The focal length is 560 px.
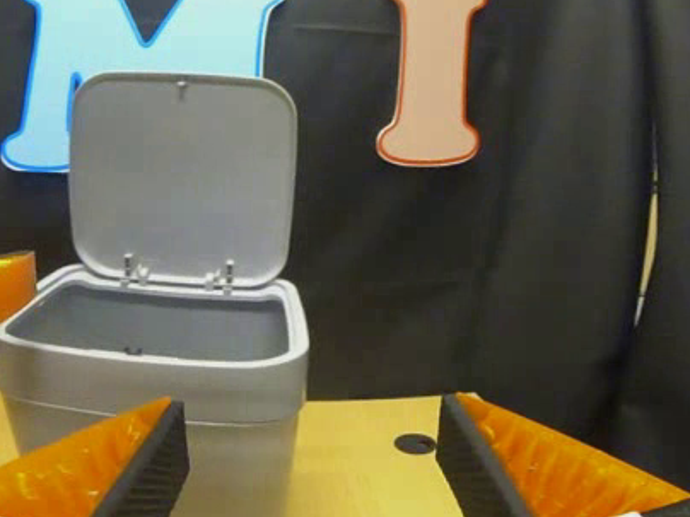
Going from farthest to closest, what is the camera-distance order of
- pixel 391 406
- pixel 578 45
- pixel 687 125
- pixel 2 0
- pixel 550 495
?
1. pixel 391 406
2. pixel 578 45
3. pixel 687 125
4. pixel 2 0
5. pixel 550 495

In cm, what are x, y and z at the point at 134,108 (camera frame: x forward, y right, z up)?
(41.9, -17.9, 14.0)

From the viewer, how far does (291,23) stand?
63.8cm

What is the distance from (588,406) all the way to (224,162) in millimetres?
768

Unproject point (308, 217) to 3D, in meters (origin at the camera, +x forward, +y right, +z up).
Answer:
(0.730, -0.049, 0.062)

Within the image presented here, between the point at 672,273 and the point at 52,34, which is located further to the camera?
the point at 672,273

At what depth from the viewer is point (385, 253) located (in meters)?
0.788

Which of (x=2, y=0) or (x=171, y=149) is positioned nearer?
(x=171, y=149)

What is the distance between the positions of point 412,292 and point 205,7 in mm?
548

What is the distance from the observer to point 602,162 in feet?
2.447

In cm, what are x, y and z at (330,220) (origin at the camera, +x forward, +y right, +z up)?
(74.3, -2.0, 5.8)

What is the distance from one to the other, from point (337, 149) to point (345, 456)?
1.521 ft

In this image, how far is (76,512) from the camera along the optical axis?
0.303 feet

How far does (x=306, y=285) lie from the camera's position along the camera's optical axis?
2.522 ft

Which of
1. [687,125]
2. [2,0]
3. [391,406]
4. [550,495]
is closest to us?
[550,495]

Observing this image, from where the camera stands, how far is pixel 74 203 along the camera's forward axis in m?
0.444

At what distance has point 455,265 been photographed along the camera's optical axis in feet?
2.718

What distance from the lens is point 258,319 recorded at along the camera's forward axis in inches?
19.66

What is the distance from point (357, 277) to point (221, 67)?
0.382 metres

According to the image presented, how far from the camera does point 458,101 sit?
73.0 centimetres

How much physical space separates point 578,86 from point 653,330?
0.440m

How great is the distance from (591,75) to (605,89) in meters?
0.032

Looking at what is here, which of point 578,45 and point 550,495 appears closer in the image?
point 550,495
